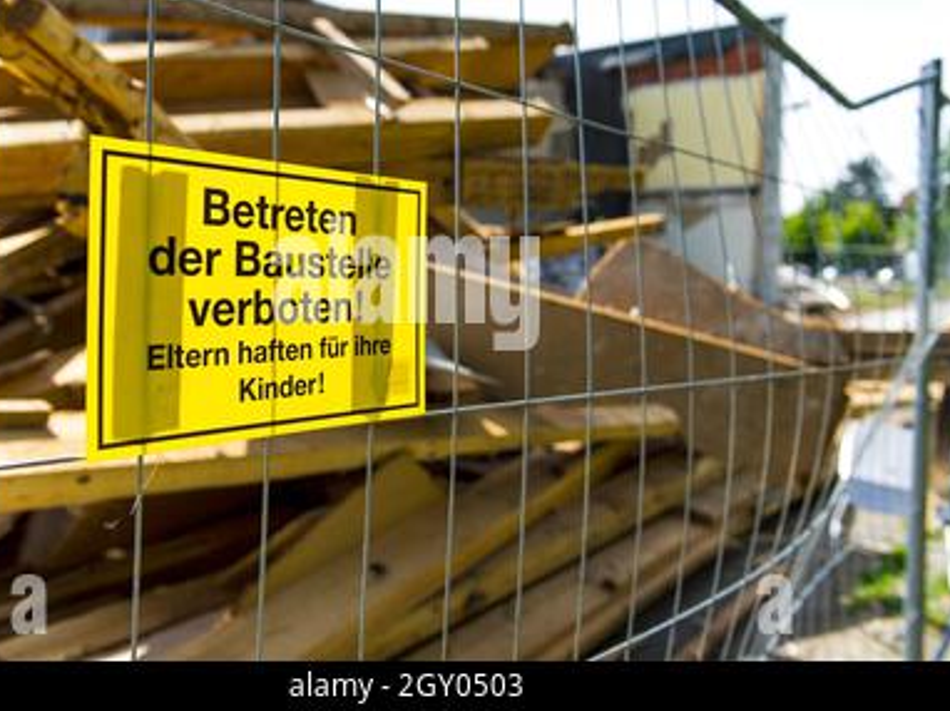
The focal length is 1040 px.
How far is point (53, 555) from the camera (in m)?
2.718
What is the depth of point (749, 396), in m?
3.013
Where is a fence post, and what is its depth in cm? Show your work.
Location: (921, 369)
Endpoints: (911, 657), (936, 60)
Size in the image = sqrt((936 - 911)**2 + (657 - 60)**2) = 598 px
Real size ~ 180.0 cm
Depth = focal length * real size / size in the image = 1040 * 180.0 / 598 = 313.0 cm
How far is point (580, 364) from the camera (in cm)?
280.7
